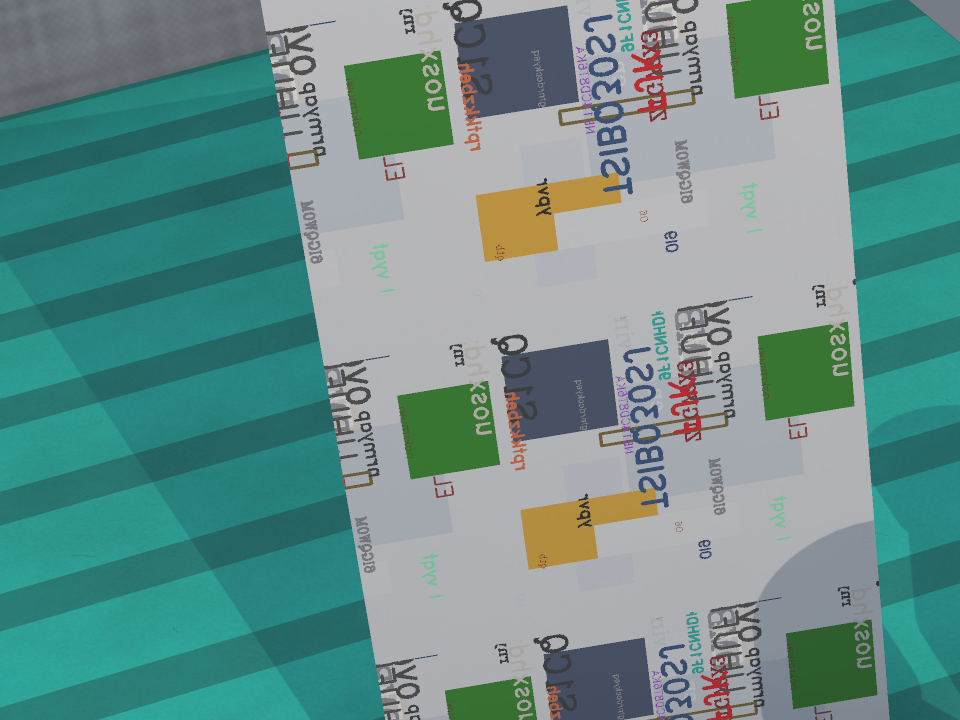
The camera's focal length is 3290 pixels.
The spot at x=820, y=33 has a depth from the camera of 54cm.
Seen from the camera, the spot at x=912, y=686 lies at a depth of 65cm.
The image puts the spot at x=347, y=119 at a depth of 54cm.
